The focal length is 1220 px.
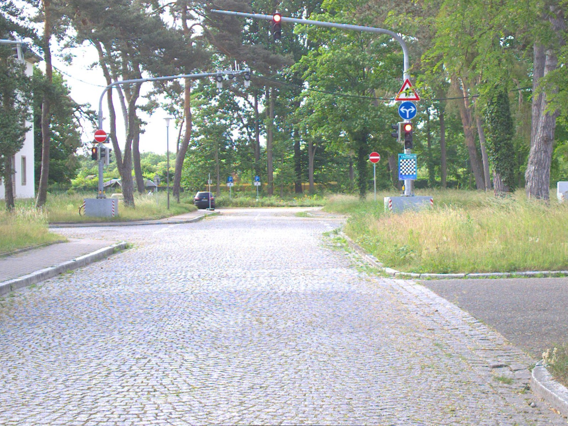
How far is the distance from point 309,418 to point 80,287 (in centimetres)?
1141

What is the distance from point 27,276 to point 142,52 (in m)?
41.0

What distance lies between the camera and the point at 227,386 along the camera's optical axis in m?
9.16

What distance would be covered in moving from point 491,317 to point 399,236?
11285 mm

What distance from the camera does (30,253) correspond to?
26713 millimetres

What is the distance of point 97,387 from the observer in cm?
920

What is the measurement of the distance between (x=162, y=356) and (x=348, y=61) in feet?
188

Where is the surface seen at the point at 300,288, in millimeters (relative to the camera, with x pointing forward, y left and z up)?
(17617, -246, -1083)

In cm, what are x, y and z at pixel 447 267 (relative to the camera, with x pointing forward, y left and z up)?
(2093, -282, -94)

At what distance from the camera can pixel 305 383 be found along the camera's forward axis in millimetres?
9564

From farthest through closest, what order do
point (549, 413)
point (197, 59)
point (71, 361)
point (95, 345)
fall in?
point (197, 59)
point (95, 345)
point (71, 361)
point (549, 413)

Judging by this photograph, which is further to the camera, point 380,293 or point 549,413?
point 380,293

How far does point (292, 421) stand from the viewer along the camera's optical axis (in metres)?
7.90

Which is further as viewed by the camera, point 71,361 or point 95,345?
point 95,345

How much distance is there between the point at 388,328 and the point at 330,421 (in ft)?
17.4

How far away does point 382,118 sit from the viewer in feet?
221

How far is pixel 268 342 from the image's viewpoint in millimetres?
11761

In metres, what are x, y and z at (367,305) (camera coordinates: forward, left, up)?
(15.45, -1.06, -1.16)

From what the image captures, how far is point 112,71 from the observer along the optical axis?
5720cm

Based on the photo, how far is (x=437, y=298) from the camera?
17053 millimetres

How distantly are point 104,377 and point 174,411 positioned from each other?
170 cm

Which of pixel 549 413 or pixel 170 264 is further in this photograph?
pixel 170 264

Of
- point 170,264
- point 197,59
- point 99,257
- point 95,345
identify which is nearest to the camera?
point 95,345
